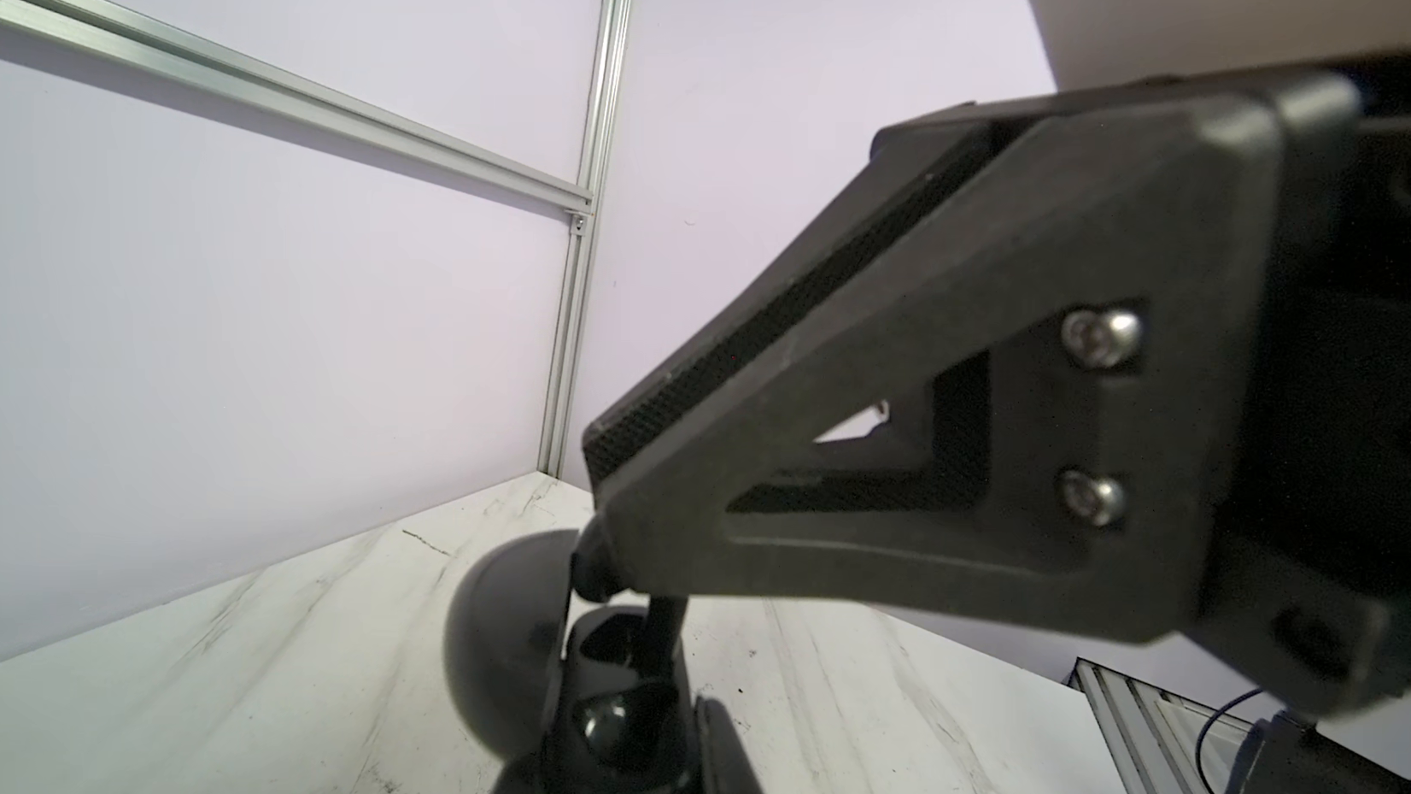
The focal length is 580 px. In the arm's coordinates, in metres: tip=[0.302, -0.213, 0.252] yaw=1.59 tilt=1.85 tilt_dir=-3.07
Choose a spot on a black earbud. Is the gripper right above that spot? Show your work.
Black earbud: pixel (664, 626)
Spot straight below the gripper: (631, 735)
Offset right in the picture ~ 0.002 m
Offset up in the picture ~ -0.002 m
Picture right, in the arm's axes = (cos(yaw), sin(yaw)) = (cos(1.59), sin(1.59)) = (-0.019, 1.000)
Picture up, in the arm's axes = (-sin(yaw), cos(yaw)) = (-1.000, -0.019)
Move = offset right * picture right + offset up * picture up = 0.002 * (-0.019, 1.000) + (-0.002) * (-1.000, -0.019) = (0.002, 0.002) m
Goal = tip + move = (0.302, -0.213) + (0.002, 0.002) = (0.304, -0.211) m
Distance to move = sqrt(0.002**2 + 0.002**2) = 0.003 m
Lined up (within 0.02 m)? 0.003 < 0.02, so yes
